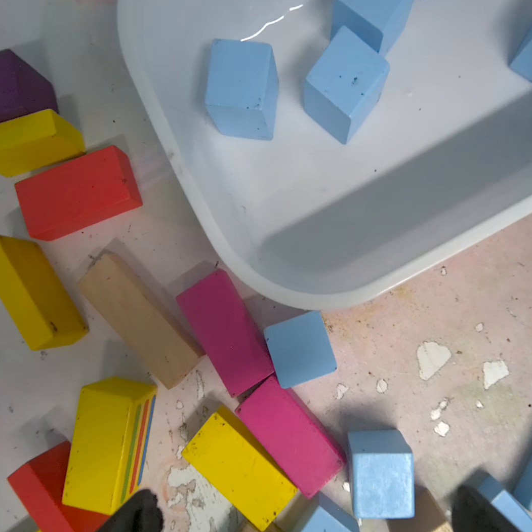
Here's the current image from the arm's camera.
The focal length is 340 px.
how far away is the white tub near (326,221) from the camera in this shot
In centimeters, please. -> 19.1 cm
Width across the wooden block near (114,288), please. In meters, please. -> 0.027 m
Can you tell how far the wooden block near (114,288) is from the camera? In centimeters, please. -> 18.7 cm
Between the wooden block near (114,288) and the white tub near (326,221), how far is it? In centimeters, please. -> 12.2 cm
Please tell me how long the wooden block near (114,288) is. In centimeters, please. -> 7.6 cm
